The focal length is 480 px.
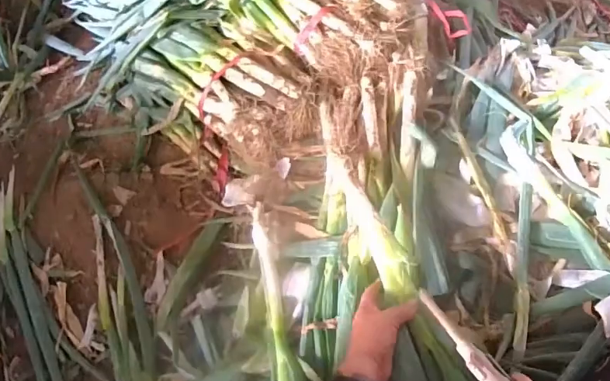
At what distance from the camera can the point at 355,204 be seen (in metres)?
0.66

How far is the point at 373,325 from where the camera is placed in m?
0.50

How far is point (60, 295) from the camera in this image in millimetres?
863

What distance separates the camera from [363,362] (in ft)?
1.51

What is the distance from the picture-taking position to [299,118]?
76.5cm

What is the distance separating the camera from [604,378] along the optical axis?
1.278 ft

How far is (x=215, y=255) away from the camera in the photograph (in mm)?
885

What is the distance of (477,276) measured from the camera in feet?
2.03

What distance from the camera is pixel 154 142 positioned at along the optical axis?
1.06m
